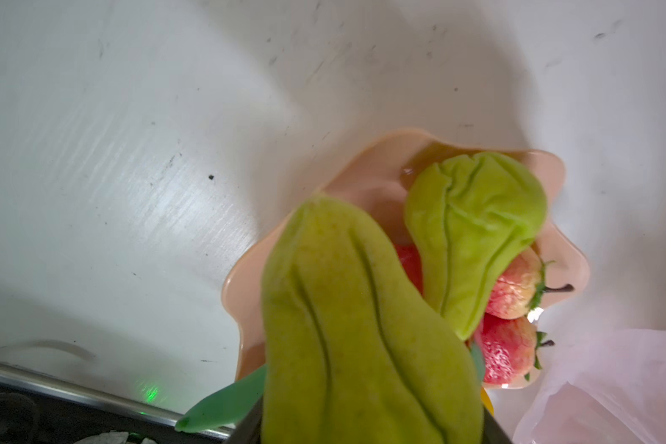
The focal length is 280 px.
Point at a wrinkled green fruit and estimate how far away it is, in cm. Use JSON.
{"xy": [475, 211], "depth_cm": 12.6}
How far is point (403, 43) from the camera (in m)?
0.169
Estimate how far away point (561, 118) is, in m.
0.220
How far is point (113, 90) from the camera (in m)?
0.143
